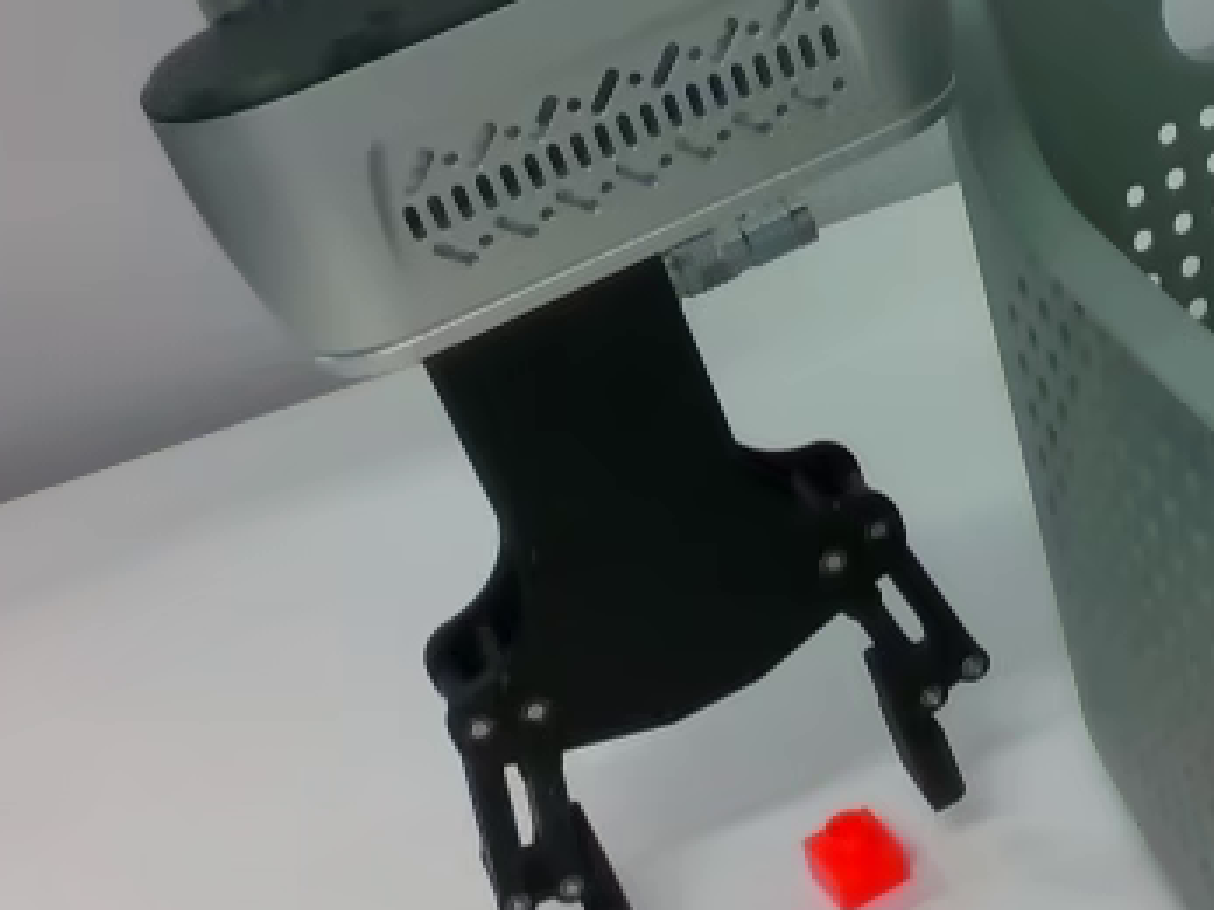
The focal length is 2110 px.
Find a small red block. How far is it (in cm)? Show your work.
Pixel: (858, 859)
Opposite edges: (827, 823), (883, 894)
Apparent size = √((883 − 827)² + (894 − 823)²) = 90 px
Physical size ≈ 1.8 cm
Depth = focal length × physical size / apparent size = 2110 × 1.8 / 90 = 42.2 cm
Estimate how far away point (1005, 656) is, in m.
0.481
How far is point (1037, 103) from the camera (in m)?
0.421
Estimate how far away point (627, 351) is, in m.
0.334
